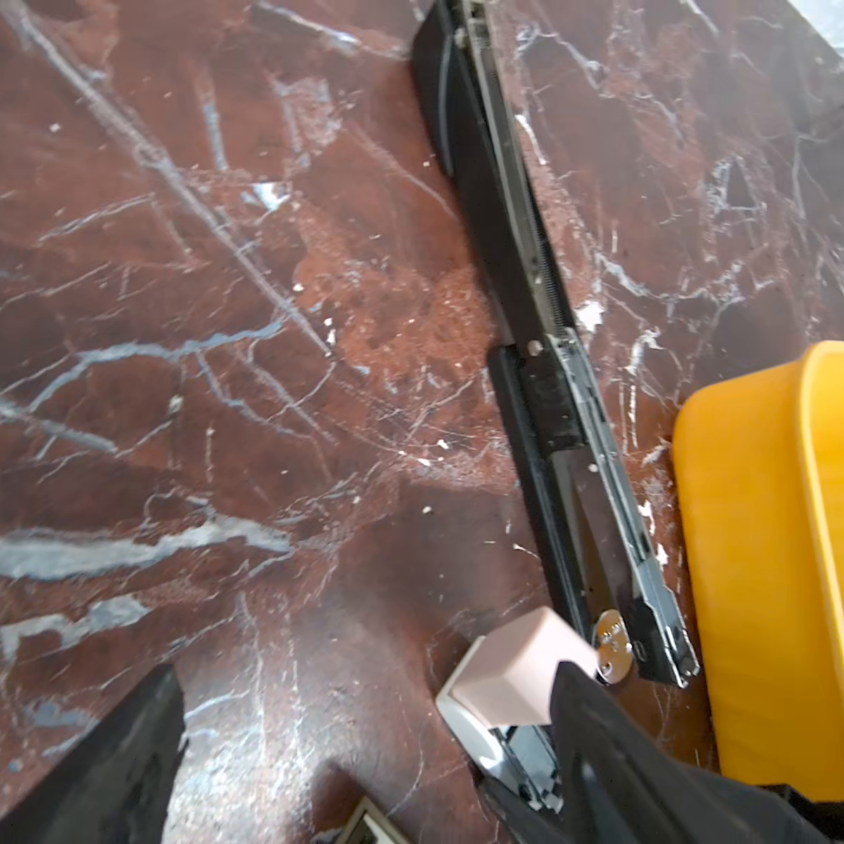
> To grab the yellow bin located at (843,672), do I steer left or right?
Right.
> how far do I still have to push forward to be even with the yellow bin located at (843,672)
63 mm.
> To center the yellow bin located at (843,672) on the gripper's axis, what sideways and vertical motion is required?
Right: 192 mm; down: 81 mm.
